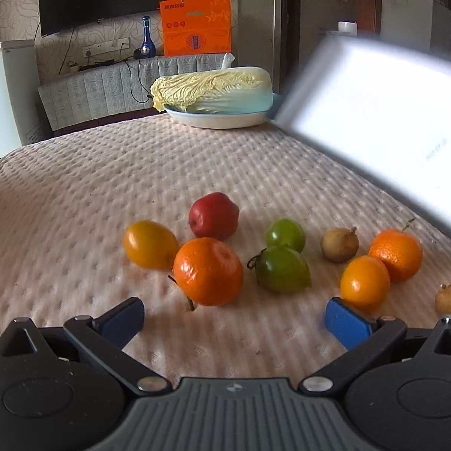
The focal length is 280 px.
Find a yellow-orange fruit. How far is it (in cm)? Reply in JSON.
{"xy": [149, 244], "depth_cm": 16.2}
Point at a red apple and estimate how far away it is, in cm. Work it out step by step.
Location: (214, 214)
Edges: (189, 212), (238, 219)
Size in pixels = sqrt((238 - 189)**2 + (219 - 212)**2) = 49 px
Physical size ~ 3.5 cm
Depth = focal length * physical size / size in pixels = 280 * 3.5 / 49 = 20.0 cm
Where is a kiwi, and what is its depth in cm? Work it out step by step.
Location: (340, 244)
Edges: (339, 227), (340, 263)
Size in pixels = sqrt((340 - 339)**2 + (263 - 227)**2) = 36 px
Physical size ~ 2.4 cm
Depth = focal length * physical size / size in pixels = 280 * 2.4 / 36 = 18.7 cm
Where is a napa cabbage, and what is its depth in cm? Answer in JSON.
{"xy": [214, 89], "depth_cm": 38.2}
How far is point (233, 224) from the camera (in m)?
0.195
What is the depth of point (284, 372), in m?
0.125
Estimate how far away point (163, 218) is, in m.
0.224
